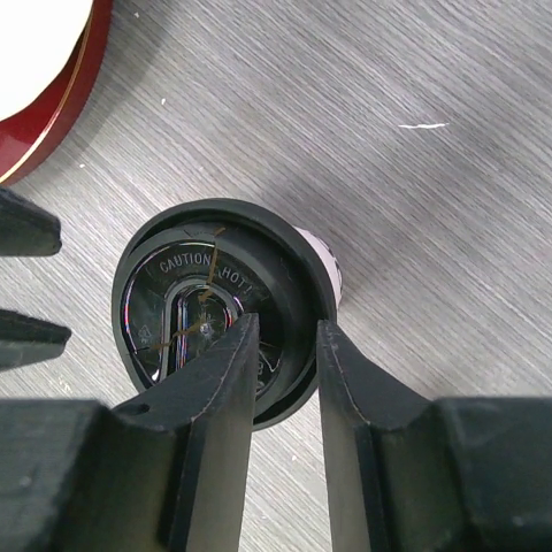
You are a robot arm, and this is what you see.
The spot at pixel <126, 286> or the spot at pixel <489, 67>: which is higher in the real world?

spot at pixel <126, 286>

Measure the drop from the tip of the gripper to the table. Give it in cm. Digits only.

12.1

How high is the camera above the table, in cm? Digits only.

26.2

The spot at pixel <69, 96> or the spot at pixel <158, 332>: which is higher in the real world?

spot at pixel <158, 332>

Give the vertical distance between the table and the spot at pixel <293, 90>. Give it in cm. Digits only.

0.0

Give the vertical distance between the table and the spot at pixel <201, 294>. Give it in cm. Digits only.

12.3

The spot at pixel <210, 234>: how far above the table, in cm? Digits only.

12.5

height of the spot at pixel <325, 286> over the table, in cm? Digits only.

11.2

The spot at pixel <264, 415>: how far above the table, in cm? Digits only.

11.5

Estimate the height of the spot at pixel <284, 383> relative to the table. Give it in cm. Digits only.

12.2

